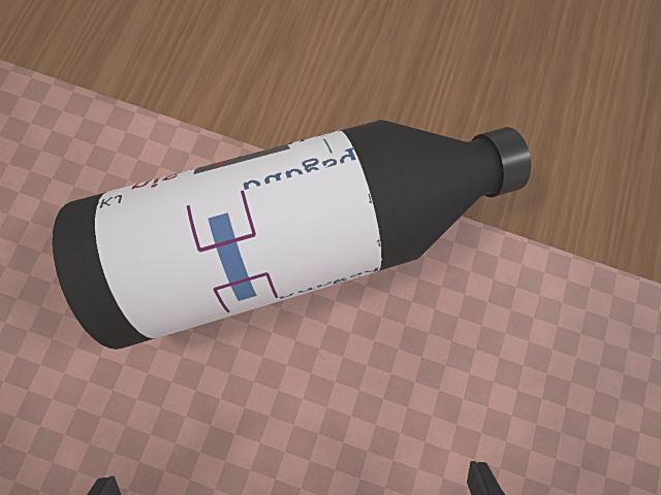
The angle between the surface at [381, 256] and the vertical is 27 deg.
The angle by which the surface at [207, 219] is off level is 1 deg.
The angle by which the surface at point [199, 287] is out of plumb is 48 deg.
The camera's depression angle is 78 deg.
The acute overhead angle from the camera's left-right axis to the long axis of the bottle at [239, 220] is 17 deg.
